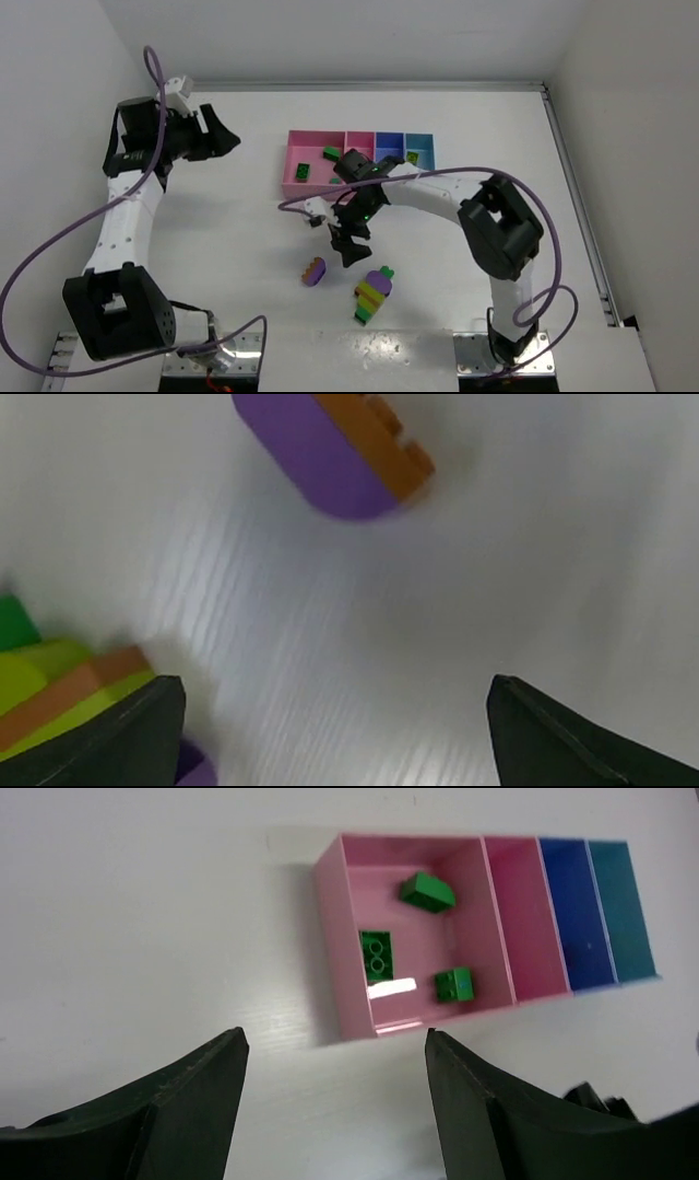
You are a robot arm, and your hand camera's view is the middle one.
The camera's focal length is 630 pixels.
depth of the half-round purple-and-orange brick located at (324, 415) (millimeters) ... 166
